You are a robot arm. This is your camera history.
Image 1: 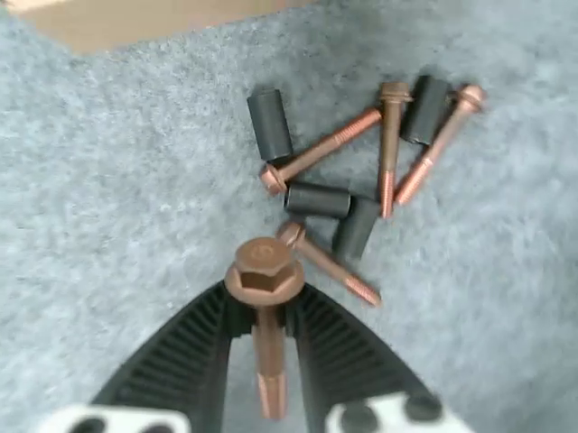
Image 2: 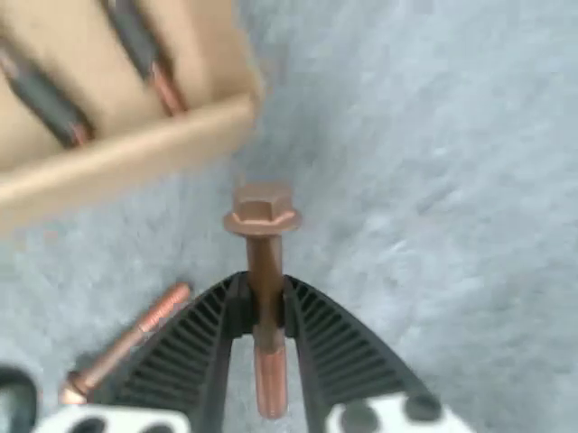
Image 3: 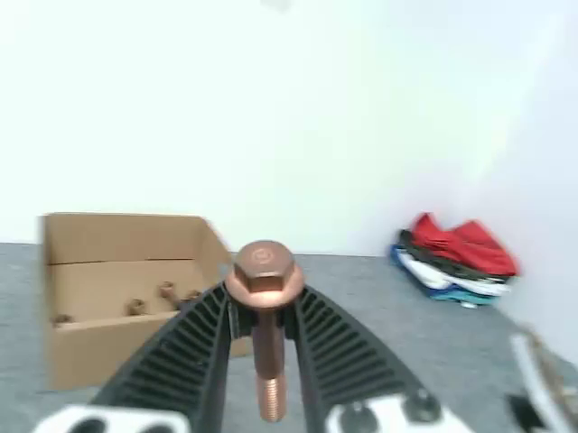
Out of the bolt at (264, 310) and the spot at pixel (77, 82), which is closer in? bolt at (264, 310)
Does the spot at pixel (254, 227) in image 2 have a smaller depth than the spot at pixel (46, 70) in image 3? yes
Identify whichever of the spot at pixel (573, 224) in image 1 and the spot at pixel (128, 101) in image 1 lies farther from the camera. spot at pixel (573, 224) in image 1
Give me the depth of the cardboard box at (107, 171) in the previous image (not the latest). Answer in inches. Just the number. 6.2
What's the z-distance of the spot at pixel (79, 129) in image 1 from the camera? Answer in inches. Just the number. 8.6
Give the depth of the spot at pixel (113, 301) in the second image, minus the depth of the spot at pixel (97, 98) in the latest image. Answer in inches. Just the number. -10.1
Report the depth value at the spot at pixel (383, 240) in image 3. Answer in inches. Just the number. 30.4
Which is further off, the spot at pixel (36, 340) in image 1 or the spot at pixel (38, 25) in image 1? spot at pixel (36, 340) in image 1
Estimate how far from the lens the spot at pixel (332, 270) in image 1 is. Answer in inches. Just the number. 9.2
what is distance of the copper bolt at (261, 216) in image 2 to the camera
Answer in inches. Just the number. 4.6
